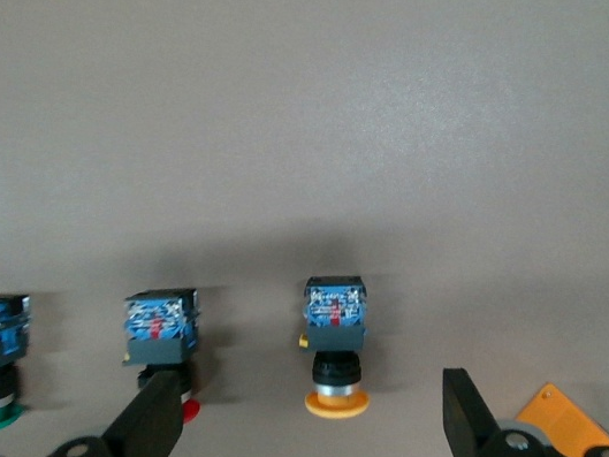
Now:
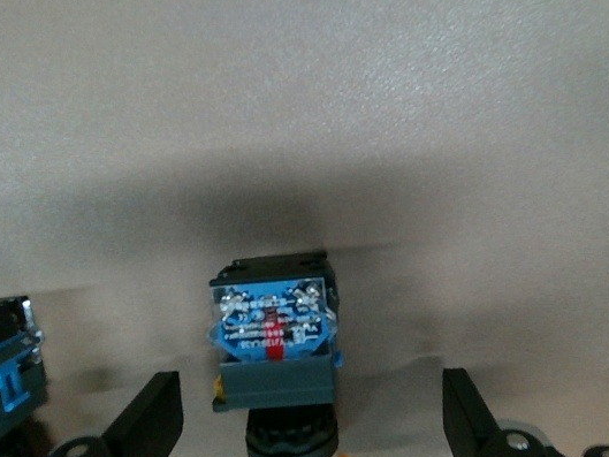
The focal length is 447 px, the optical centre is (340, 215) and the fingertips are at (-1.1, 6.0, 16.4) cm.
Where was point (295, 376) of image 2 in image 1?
[343, 335]
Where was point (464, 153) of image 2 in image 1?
[436, 229]
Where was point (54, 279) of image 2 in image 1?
[210, 280]
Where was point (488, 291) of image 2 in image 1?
[446, 304]
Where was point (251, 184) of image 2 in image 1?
[323, 238]
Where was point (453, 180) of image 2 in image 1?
[430, 242]
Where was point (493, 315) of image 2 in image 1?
[448, 317]
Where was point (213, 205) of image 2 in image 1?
[302, 247]
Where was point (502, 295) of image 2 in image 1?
[454, 306]
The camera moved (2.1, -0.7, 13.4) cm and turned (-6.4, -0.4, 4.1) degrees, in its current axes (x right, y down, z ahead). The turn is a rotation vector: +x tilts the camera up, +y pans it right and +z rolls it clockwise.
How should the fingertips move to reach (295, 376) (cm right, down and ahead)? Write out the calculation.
In image 1: (343, 335)
Lens distortion: small
Corrected for the turn = (343, 335) rotated by (6.4, 0.4, -4.1) degrees = (353, 282)
Shift in y = 282 - 376 = -94 px
Pixels from centre = 282 - 215 = 67 px
Depth = (focal length * move down - pixels from centre * move ahead) / shift = (447 * (-0.7) - 67 * 13.4) / (-94) = (-312.9 - 897.8) / (-94) = -1210.7 / (-94) = 12.9 cm
Right of the camera = (x - centre x) * depth / focal length = (295 - 340) * 12.9 / 447 = -1.3 cm
Down from the camera = (y - centre y) * depth / focal length = (376 - 215) * 12.9 / 447 = 4.6 cm
From the fingertips = (right, down, depth) - fingertips = (-1.3, 4.6, 12.9) - (-1.1, 6.0, 16.4) = (-0.2, -1.4, -3.5) cm
Would closing now pinch that exact spot? maybe
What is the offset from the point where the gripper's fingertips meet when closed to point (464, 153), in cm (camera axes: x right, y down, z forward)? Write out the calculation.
In image 1: (436, 229)
Lens distortion: small, but the shift is too small to rely on once the turn is undone
Estimated depth ~ 14.4 cm
Right of the camera = (x - centre x) * depth / focal length = (464 - 340) * 14.4 / 447 = 4.0 cm
Down from the camera = (y - centre y) * depth / focal length = (153 - 215) * 14.4 / 447 = -2.0 cm
From the fingertips = (right, down, depth) - fingertips = (4.0, -2.0, 14.4) - (-1.1, 6.0, 16.4) = (5.1, -8.0, -2.0) cm
Would closing now pinch that exact spot? no
